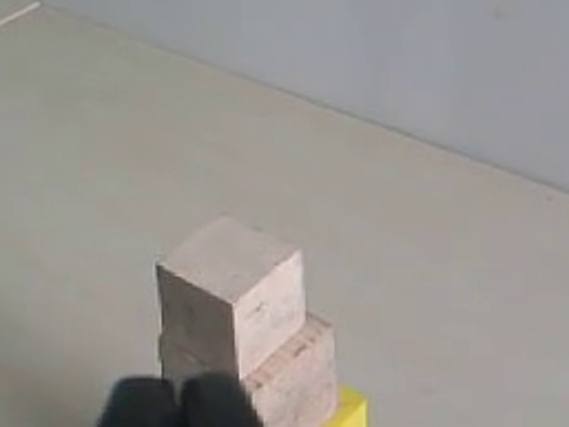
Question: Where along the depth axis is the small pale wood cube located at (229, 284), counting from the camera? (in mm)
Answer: 400

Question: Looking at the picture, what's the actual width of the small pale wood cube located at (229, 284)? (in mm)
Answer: 62

